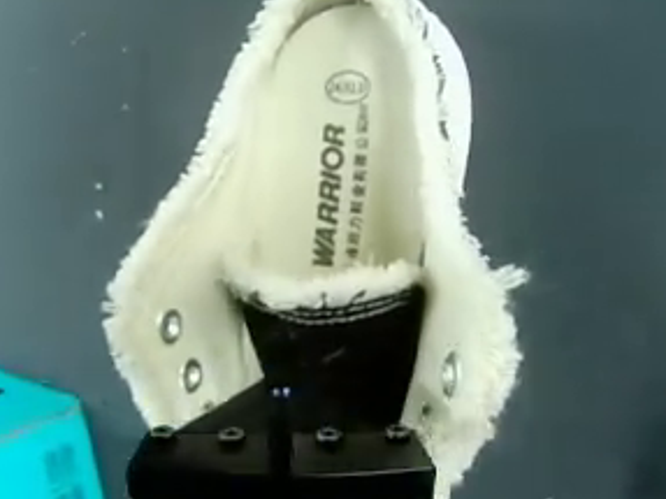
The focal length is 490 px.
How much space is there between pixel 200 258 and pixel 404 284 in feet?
0.185

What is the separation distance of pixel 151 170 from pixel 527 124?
0.171 metres

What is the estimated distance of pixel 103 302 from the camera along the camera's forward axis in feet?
0.806

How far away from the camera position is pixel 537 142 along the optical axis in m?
0.170

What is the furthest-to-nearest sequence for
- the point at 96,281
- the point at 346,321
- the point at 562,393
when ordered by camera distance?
1. the point at 96,281
2. the point at 562,393
3. the point at 346,321

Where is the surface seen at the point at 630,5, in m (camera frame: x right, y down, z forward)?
(0.120, -0.091, 0.149)

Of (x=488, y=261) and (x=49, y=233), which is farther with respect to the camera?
(x=49, y=233)

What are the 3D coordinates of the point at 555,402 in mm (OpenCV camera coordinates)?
(91, 63, 178)

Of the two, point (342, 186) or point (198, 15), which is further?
point (198, 15)

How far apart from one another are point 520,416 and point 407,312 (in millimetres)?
103

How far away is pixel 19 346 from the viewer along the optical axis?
27.9 cm

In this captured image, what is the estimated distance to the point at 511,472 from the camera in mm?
187

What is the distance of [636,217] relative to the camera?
160 mm

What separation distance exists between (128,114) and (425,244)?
180mm

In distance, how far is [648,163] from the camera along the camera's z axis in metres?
0.157

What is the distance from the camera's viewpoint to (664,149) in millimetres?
153

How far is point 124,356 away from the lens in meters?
0.115
